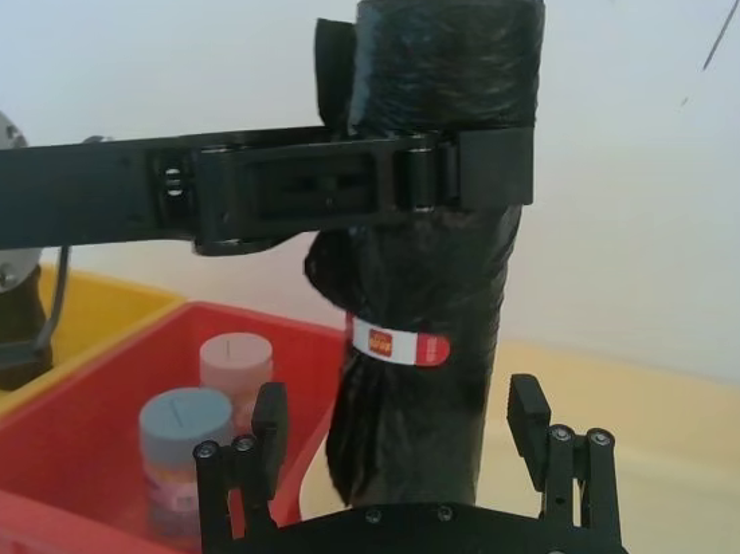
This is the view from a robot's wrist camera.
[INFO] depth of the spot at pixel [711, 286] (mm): 432
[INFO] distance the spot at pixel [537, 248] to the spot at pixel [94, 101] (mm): 455
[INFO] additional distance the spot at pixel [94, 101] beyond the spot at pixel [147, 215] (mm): 401
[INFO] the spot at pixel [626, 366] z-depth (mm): 421
